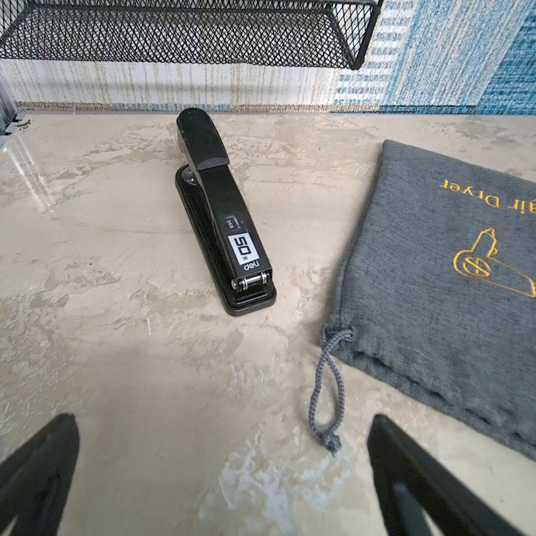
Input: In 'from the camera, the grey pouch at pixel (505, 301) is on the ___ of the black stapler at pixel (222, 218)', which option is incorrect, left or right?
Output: left
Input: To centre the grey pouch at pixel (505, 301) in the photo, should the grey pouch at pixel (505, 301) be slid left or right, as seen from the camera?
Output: left
